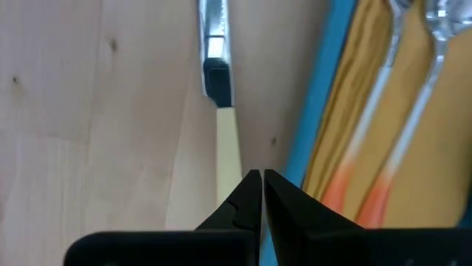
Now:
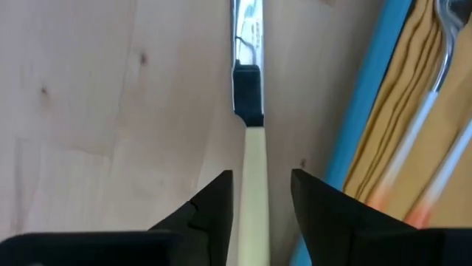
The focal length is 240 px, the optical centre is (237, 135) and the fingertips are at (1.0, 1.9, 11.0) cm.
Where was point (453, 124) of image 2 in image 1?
[407, 96]
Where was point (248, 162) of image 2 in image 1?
[221, 141]
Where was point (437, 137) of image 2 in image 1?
[394, 108]
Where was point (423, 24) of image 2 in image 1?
[374, 4]
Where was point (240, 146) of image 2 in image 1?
[212, 126]
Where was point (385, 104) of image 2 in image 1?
[344, 80]
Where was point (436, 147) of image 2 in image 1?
[393, 118]
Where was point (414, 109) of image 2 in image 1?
[371, 84]
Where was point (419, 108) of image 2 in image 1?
[375, 82]
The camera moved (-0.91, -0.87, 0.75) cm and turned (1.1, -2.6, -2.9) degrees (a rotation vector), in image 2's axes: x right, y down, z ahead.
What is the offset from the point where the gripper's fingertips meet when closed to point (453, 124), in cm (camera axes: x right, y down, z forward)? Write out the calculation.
Match in image 1: (407, 96)
Lens distortion: small
Corrected for the turn = (407, 96) rotated by (-1.1, 2.6, 2.9) degrees = (425, 109)
Parallax in x = 425 - 453 = -28 px
Pixels from centre = 425 - 237 = 188 px
Depth = (focal length * move right - pixels from centre * move ahead) / parallax = (240 * (-0.91) - 188 * 0.75) / (-28) = (-218.4 - 141) / (-28) = -359.4 / (-28) = 12.8 cm
Right of the camera: about 11.7 cm
Down from the camera: about -0.6 cm
From the fingertips = (right, down, depth) - fingertips = (11.7, -0.6, 12.8) - (1.0, 1.9, 11.0) = (10.7, -2.5, 1.8) cm
Would the fingertips close on that exact spot? no
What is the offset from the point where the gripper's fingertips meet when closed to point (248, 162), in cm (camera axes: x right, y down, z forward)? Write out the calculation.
Match in image 1: (221, 141)
Lens distortion: small
Corrected for the turn = (221, 141) rotated by (-1.1, 2.6, 2.9) degrees = (232, 145)
Parallax in y = 145 - 162 = -17 px
Pixels from centre = 145 - 135 = 10 px
Depth = (focal length * move down - pixels from centre * move ahead) / parallax = (240 * (-0.87) - 10 * 0.75) / (-17) = (-208.8 - 7.5) / (-17) = -216.3 / (-17) = 12.7 cm
Right of the camera = (x - centre x) * depth / focal length = (248 - 237) * 12.7 / 240 = 0.6 cm
Down from the camera = (y - centre y) * depth / focal length = (162 - 135) * 12.7 / 240 = 1.4 cm
From the fingertips = (right, down, depth) - fingertips = (0.6, 1.4, 12.7) - (1.0, 1.9, 11.0) = (-0.4, -0.5, 1.7) cm
Would the fingertips close on that exact spot? no
